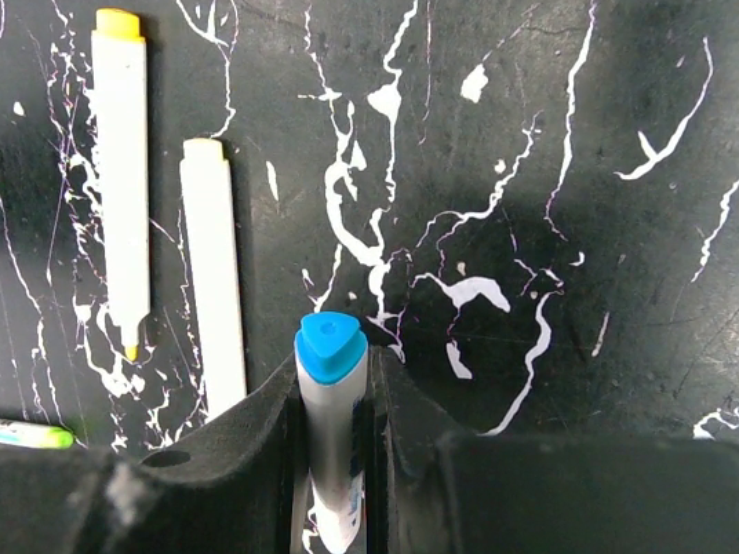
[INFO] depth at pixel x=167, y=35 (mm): 146
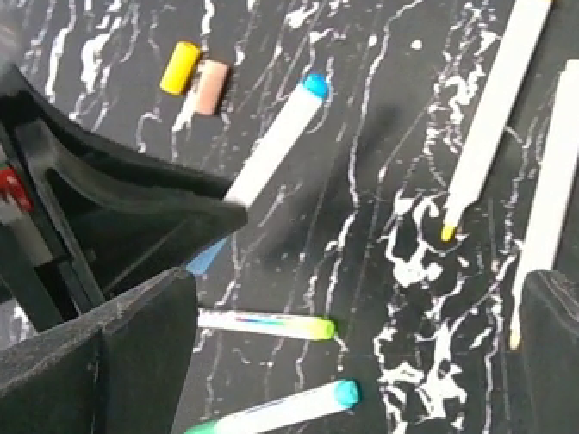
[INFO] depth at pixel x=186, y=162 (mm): 418
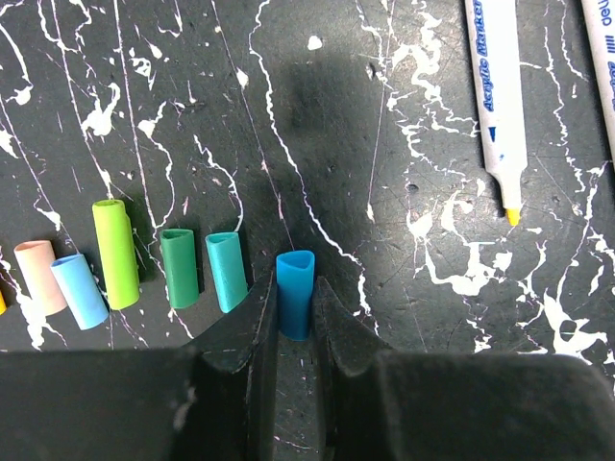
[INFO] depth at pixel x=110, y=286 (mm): 145
